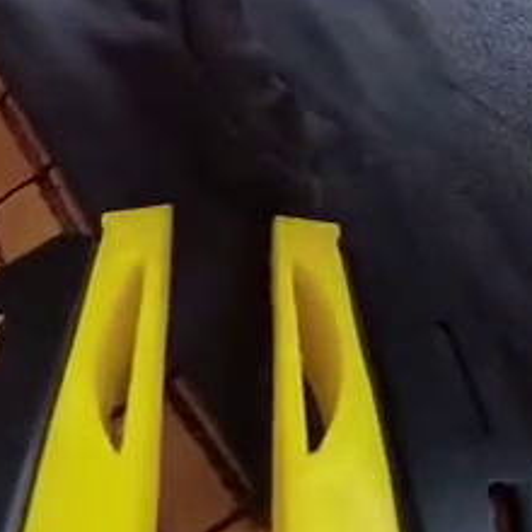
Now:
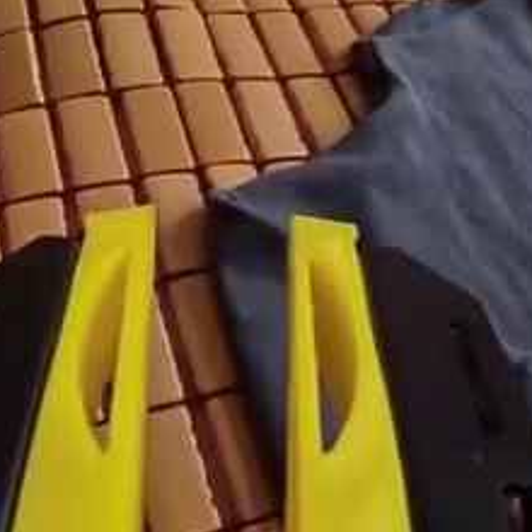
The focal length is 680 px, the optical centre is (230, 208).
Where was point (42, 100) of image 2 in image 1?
out of view
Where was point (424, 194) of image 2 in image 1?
out of view
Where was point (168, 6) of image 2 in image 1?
out of view
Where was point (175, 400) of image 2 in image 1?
out of view
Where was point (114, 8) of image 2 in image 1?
out of view
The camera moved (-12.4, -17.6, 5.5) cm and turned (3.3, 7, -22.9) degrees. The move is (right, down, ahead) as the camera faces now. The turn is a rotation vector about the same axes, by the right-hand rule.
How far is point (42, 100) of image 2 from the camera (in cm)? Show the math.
Match in image 1: out of view, so can't triangulate
Depth ≈ 24.6 cm
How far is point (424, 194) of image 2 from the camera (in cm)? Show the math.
Match in image 1: out of view, so can't triangulate
Depth ≈ 24.7 cm
